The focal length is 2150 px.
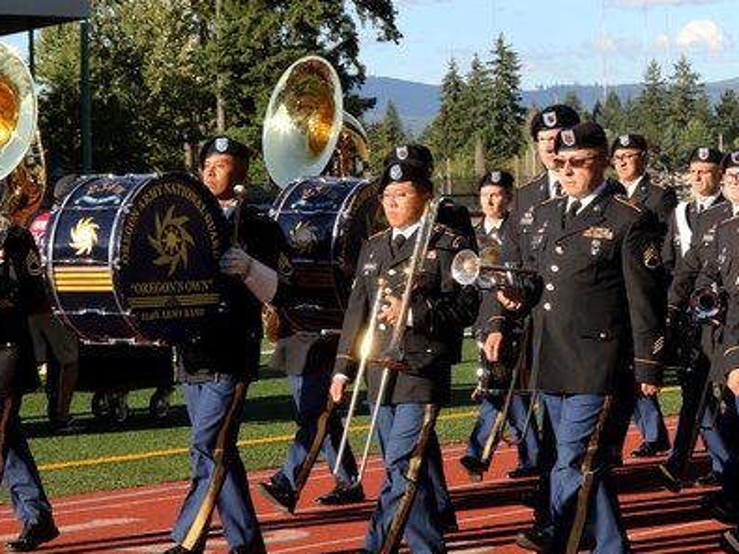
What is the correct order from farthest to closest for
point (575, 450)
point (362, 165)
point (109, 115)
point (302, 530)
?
point (109, 115), point (362, 165), point (302, 530), point (575, 450)

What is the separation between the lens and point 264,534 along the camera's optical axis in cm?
1122

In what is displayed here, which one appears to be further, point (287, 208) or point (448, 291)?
point (287, 208)

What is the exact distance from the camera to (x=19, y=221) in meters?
12.1

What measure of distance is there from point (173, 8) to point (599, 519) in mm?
58200

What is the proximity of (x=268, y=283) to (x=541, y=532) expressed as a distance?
1.89 metres

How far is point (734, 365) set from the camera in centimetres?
913

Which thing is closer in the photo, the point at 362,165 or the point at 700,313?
the point at 700,313

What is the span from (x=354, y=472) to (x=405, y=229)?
3.07 meters

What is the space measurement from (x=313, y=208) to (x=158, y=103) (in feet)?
160

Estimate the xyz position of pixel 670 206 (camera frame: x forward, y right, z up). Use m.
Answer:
(13.18, 1.84, 0.43)

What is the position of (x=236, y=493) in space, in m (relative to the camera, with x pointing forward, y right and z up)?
(10.00, -0.62, -1.01)

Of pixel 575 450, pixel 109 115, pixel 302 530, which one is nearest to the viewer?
pixel 575 450

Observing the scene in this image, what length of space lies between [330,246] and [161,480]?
2151 millimetres

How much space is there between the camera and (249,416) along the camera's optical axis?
16560mm

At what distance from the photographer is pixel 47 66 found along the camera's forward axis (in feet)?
211

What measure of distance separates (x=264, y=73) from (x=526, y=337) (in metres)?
52.6

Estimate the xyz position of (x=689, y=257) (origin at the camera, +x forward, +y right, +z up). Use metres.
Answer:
(12.73, 1.89, 0.11)

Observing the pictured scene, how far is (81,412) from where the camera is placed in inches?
664

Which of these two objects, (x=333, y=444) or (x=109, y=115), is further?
(x=109, y=115)

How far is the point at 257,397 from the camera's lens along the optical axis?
1796cm

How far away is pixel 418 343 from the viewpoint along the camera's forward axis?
9.52m

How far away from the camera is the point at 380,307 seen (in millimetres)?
9565
